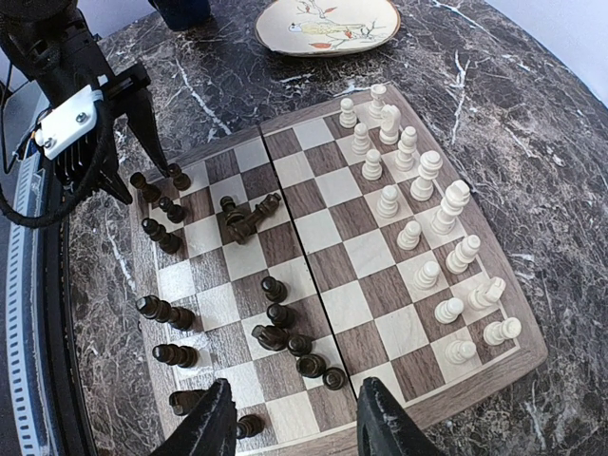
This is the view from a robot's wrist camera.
For this image, determine the depth of the spot at (537,52).
A. 162 mm
B. 334 mm
C. 79 mm
B
Tell me the distance between the spot at (410,390) and the spot at (438,423).
A. 31 mm
B. 68 mm
A
Is the spot at (438,423) more distant from the camera than 330 mm?
A. No
B. Yes
A
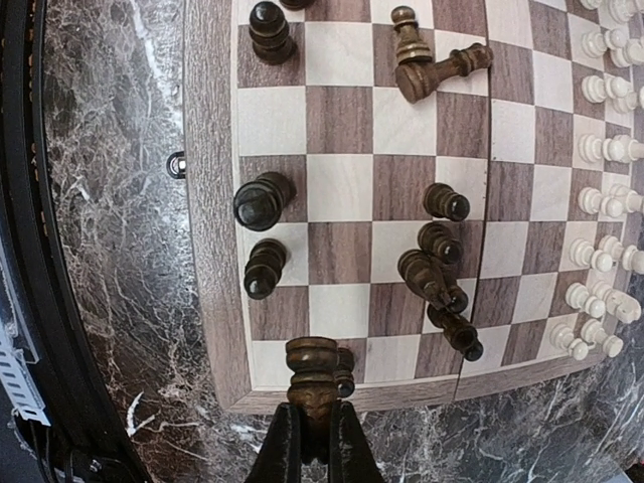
For this image, determine the depth of the spot at (133,302).
A. 190 mm
B. 718 mm
C. 1397 mm
D. 369 mm
A
Tell me the distance between the spot at (469,265) and the spot at (316,343).
A. 103 mm
B. 68 mm
A
Is the spot at (562,205) more distant from the camera than 79 mm?
A. Yes
B. No
A
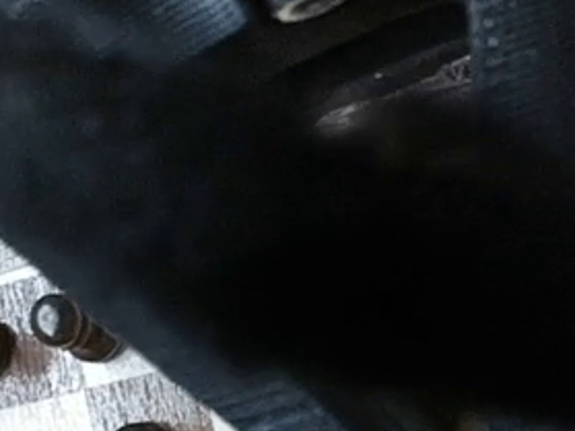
For this image, determine the depth of the spot at (563,60).
A. 99 mm
B. 140 mm
C. 49 mm
D. 69 mm
C
Tell me the distance between the spot at (85,349) and the spot at (563,60).
A. 68 mm
B. 19 mm
C. 129 mm
D. 36 mm
C
Is the spot at (17,384) more distant from the camera than 100 mm?
A. No
B. Yes
B
